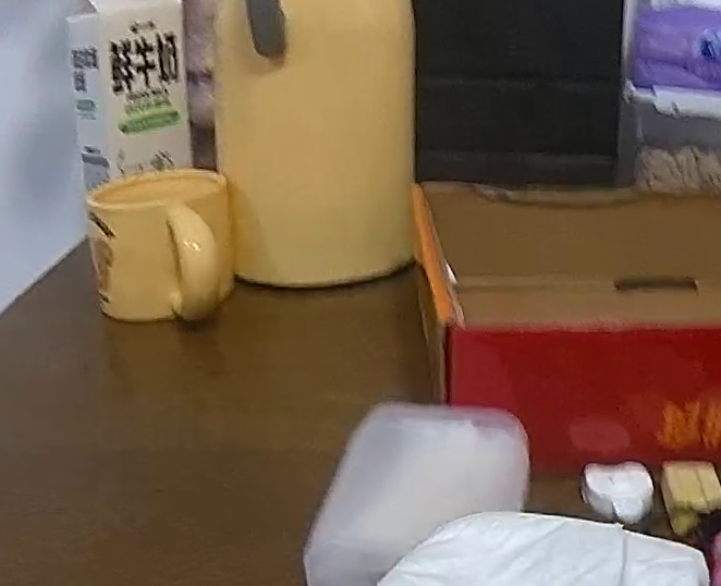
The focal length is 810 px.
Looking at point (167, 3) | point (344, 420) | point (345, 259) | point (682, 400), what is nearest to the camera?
point (682, 400)

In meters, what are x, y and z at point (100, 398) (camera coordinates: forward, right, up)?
(0.422, -0.142, -0.052)

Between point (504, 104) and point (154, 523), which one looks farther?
point (504, 104)

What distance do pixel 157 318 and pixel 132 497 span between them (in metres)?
0.20

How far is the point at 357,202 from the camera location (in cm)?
53.9

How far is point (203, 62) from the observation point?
24.57 inches

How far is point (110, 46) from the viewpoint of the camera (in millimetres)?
575

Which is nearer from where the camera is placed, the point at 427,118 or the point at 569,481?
the point at 569,481

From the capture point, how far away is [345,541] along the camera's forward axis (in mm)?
235

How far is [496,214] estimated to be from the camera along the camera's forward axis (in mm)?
512

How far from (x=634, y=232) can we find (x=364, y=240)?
7.05 inches

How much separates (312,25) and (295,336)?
19.2 centimetres

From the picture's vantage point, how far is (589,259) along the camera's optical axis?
521 mm

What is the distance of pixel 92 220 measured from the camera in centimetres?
50.5

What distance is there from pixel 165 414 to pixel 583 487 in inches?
8.22

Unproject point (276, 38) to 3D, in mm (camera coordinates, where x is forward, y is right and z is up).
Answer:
(482, -56, 155)

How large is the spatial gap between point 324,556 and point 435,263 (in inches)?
6.50

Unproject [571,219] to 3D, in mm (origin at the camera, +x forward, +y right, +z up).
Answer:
(512, 134, 49)

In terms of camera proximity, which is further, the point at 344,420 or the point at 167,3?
the point at 167,3

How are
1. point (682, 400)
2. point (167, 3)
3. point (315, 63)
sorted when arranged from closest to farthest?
point (682, 400)
point (315, 63)
point (167, 3)

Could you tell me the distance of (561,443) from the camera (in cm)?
31.4

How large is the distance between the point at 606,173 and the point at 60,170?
0.54 m

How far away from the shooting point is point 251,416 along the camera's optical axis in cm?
39.1
